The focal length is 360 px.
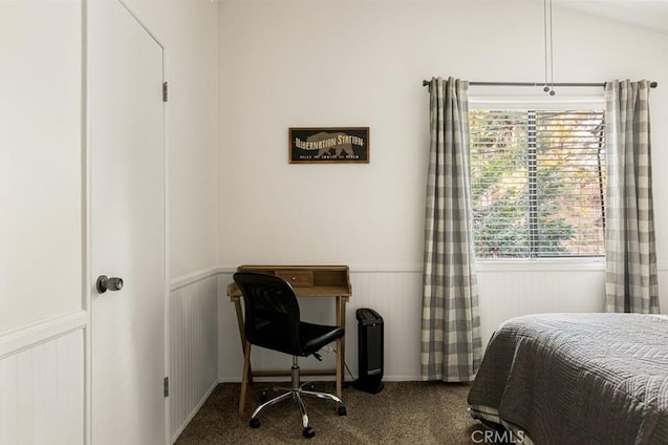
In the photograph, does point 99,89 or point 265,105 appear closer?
point 99,89

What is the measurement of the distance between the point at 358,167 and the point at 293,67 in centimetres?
93

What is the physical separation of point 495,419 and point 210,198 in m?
2.30

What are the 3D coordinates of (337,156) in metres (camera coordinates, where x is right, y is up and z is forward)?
(0.02, 0.51, 2.80)

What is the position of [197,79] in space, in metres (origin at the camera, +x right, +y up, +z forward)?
(-0.93, 0.98, 2.47)

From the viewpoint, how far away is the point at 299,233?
2.81m

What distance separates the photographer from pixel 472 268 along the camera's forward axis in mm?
2693

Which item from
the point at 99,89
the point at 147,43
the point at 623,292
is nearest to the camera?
the point at 99,89

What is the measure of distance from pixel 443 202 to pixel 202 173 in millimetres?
1753

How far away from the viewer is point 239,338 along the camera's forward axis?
2.81m

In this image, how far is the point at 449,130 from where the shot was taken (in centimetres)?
267

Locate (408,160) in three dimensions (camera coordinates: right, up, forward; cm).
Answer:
(58, 49, 282)

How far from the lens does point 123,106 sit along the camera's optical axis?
1.57m

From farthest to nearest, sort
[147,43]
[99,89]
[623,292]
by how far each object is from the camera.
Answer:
1. [623,292]
2. [147,43]
3. [99,89]

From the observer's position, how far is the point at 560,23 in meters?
2.86

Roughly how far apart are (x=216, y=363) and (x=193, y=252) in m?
0.97

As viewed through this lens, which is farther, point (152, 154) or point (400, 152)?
point (400, 152)

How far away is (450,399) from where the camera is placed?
96.9 inches

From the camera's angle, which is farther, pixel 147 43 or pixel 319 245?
pixel 319 245

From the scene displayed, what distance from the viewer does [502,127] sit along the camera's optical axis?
294 centimetres

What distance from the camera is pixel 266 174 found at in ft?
9.25

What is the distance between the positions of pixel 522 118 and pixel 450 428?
2377 mm

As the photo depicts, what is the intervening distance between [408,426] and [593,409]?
1.16m
